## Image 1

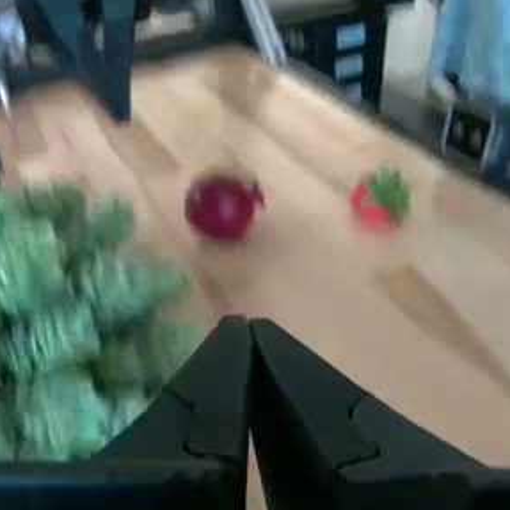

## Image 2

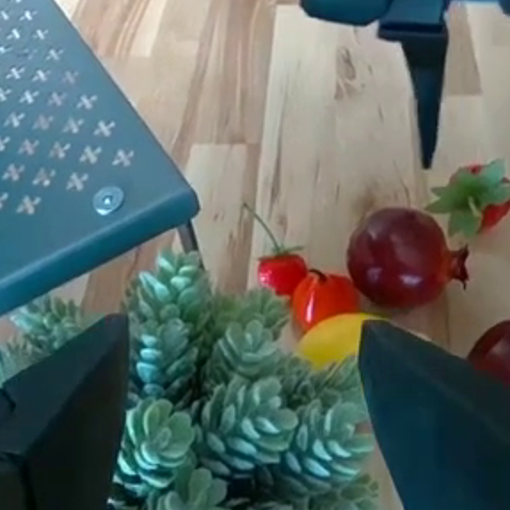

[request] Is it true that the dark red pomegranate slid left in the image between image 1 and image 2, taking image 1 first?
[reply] no
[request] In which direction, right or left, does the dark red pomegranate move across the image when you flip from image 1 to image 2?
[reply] right
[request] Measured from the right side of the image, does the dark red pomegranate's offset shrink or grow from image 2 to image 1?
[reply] grow
